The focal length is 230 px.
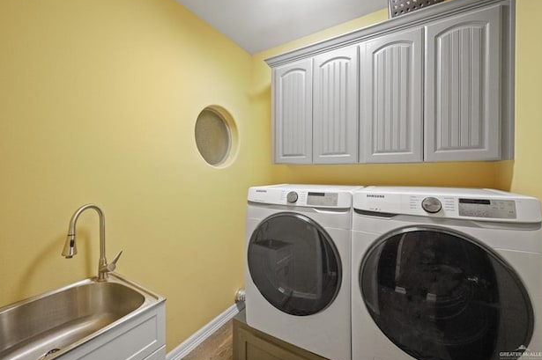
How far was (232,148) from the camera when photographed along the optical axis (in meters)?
2.24

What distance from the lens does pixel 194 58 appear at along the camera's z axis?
1766 millimetres

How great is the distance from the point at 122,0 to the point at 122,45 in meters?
0.26

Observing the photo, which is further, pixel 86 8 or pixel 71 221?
pixel 86 8

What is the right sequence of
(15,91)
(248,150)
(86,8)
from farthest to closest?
(248,150), (86,8), (15,91)

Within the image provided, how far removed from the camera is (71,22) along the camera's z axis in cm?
112

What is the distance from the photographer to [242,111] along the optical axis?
2.28 meters

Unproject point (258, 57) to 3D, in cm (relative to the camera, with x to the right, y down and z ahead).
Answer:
(-13, -129, 238)

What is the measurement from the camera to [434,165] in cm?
163

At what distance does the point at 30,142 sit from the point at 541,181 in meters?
2.28

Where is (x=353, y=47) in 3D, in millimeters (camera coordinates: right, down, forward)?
(570, -917, 1567)

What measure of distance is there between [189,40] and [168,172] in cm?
104

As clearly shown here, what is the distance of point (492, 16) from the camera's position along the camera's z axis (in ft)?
3.94

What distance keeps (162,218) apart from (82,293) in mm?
563

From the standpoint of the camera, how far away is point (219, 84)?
1.99 metres

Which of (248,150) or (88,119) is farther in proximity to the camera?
(248,150)

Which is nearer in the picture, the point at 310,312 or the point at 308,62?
the point at 310,312

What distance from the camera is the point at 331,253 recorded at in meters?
1.24

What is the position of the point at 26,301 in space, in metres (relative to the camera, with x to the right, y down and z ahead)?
(-1.06, 0.53, 0.97)

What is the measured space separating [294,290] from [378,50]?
1.61 m

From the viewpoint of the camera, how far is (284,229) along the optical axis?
4.56ft

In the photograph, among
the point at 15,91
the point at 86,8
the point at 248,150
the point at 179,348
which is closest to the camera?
the point at 15,91

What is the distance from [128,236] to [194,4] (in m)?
1.70
